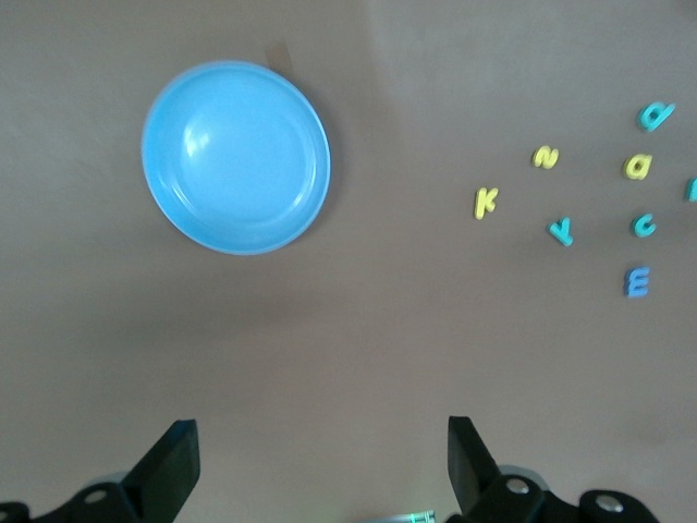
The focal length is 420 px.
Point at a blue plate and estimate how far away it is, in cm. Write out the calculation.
Pixel: (235, 147)
Opposite edges: (235, 62), (235, 253)
Apparent size = 253 - 62 = 191 px
True size ≈ 19.9 cm
Depth = focal length · true size / apparent size = 420 · 19.9 / 191 = 43.8 cm
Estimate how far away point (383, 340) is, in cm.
54.2
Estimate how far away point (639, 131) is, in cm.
47.3
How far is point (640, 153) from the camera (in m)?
0.480
